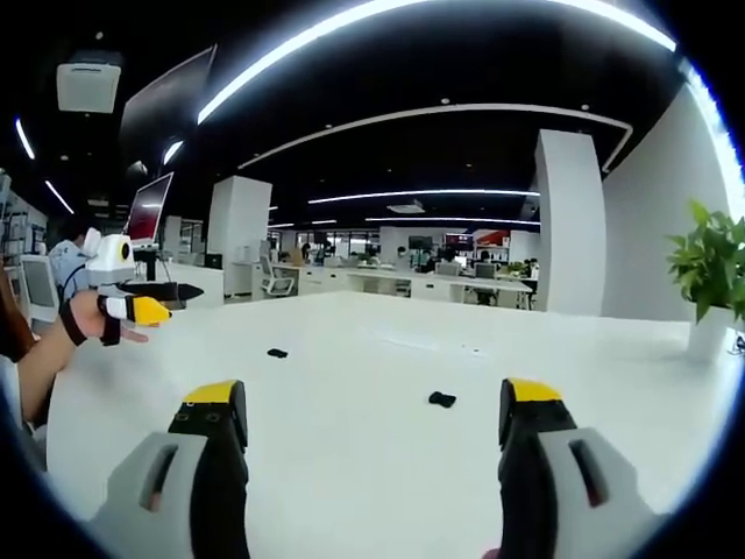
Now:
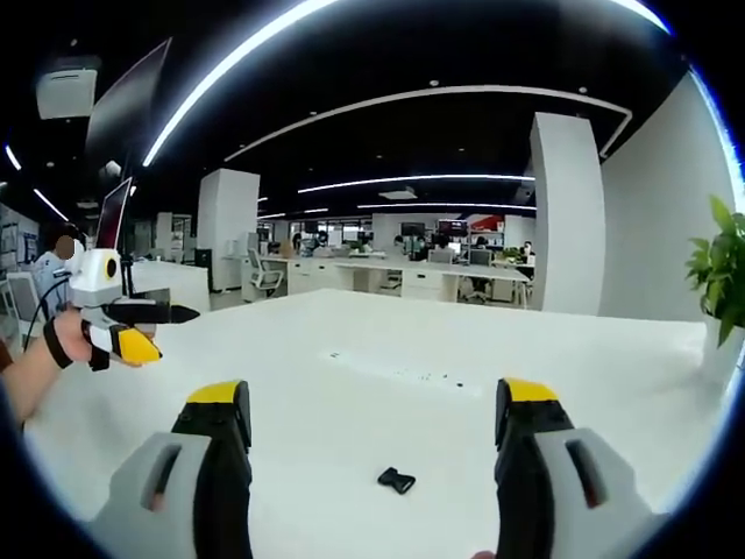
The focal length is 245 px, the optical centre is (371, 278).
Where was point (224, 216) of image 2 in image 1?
[235, 222]
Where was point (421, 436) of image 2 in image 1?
[453, 379]
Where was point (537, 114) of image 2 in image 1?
[541, 131]
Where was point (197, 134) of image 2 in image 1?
[213, 140]
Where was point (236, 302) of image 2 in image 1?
hidden
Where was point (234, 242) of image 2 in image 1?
[245, 248]
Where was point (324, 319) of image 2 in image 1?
[351, 311]
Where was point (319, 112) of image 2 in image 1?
[334, 125]
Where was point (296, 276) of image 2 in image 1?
[307, 284]
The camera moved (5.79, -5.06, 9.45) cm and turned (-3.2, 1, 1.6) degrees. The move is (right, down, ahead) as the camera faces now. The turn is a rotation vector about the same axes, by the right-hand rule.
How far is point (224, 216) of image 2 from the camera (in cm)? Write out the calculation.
Same point in image 1: (235, 222)
Lens distortion: too large to triangulate
Depth by eye ≈ 381.0 cm
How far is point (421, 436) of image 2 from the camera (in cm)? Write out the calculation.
Same point in image 1: (453, 379)
Lens distortion: too large to triangulate
Depth by eye ≈ 22.0 cm
